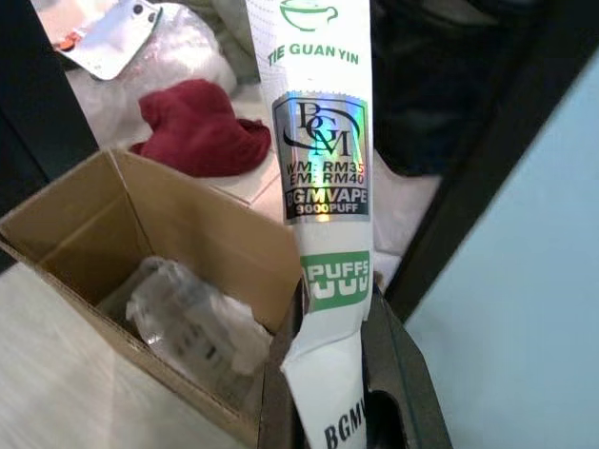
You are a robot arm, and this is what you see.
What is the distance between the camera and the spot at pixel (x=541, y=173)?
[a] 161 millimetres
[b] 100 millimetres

a

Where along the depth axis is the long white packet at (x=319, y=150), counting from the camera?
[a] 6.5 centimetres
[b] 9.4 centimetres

a

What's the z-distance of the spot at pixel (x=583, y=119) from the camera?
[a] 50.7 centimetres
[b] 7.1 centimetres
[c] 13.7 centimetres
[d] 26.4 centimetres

c

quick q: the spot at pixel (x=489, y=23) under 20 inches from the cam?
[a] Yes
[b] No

a

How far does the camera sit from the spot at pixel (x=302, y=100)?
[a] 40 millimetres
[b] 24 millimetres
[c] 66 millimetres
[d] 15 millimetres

c

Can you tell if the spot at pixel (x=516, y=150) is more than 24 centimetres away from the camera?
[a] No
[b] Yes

a

